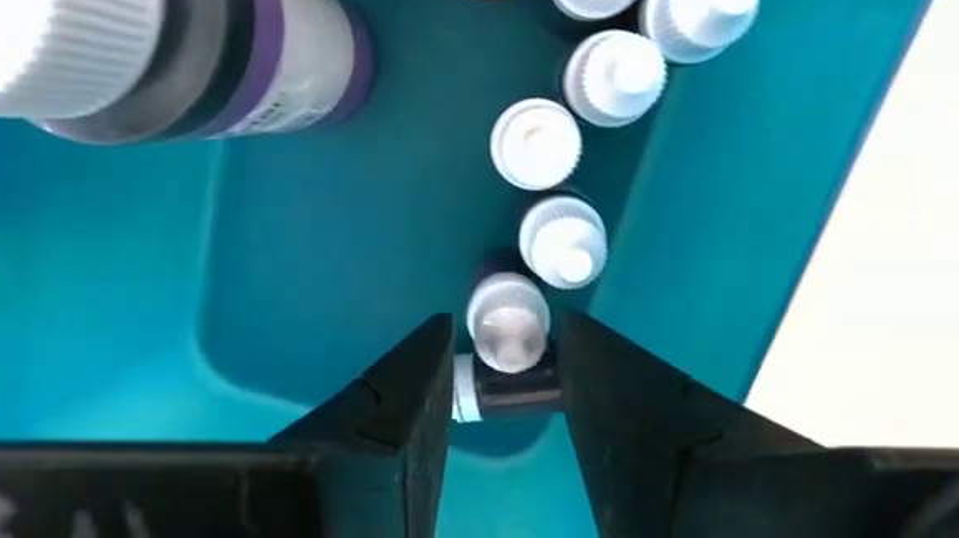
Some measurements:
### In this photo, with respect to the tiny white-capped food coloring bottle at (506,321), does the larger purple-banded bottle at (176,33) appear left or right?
left

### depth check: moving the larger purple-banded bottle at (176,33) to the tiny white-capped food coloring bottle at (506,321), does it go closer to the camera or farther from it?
farther

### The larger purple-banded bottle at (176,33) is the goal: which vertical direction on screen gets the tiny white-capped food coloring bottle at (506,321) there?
up

